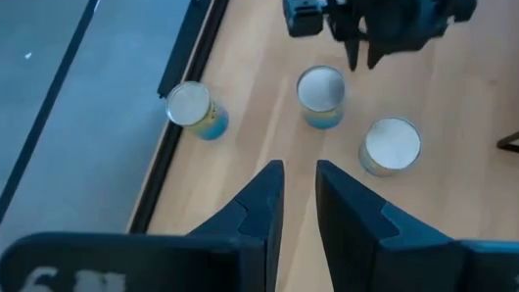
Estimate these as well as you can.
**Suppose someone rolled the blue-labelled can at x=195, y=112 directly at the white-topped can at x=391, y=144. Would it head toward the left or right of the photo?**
right

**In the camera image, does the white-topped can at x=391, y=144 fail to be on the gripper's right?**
no

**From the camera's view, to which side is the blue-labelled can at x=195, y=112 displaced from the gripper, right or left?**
left

